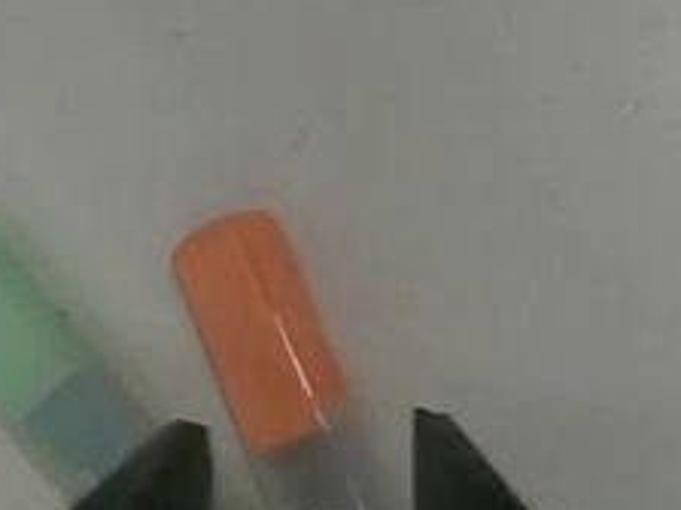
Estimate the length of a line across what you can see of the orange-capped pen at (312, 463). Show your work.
Real size ≈ 2.1 cm
Edges: (262, 483), (364, 443)
Apparent size = √((364 − 262)² + (483 − 443)²) = 110 px
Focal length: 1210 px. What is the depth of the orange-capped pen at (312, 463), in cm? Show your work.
Distance from the camera = focal length × real size / apparent size = 1210 × 2.1 / 110 = 23.1 cm
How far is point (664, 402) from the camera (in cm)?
21.9
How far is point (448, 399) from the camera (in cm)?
23.1
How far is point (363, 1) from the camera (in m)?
0.237
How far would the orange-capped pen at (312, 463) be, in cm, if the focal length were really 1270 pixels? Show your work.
Distance from the camera = focal length × real size / apparent size = 1270 × 2.1 / 110 = 24.2 cm
